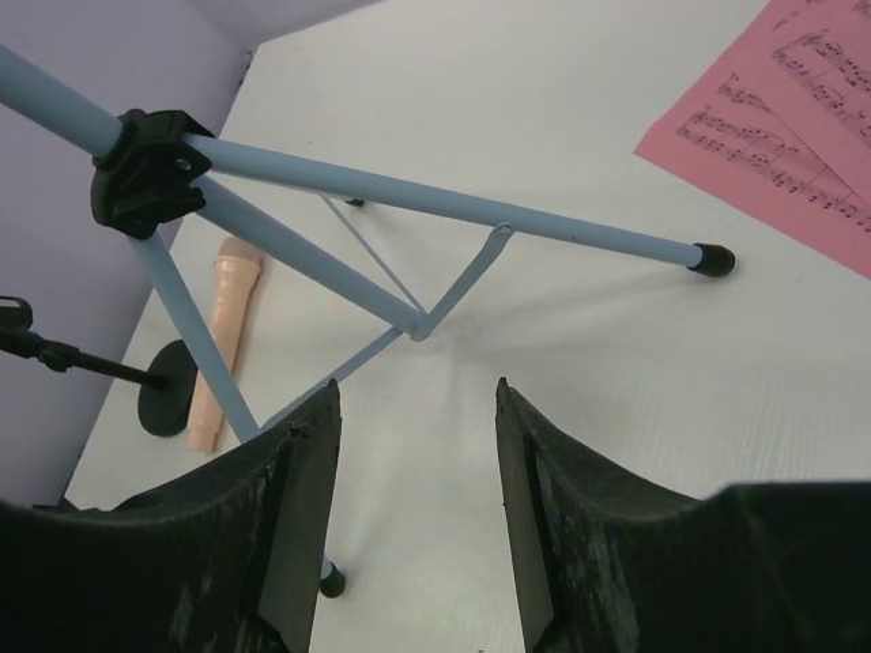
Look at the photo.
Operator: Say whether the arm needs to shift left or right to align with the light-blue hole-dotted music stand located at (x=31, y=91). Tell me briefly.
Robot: Left, as far as I can tell.
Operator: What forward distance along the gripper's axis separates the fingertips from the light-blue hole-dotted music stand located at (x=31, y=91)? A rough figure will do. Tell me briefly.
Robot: 12 centimeters or so.
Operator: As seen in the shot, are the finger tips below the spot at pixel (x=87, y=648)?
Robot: No.
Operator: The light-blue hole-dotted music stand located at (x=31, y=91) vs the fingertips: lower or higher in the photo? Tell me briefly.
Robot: The light-blue hole-dotted music stand located at (x=31, y=91) is higher in the photo.
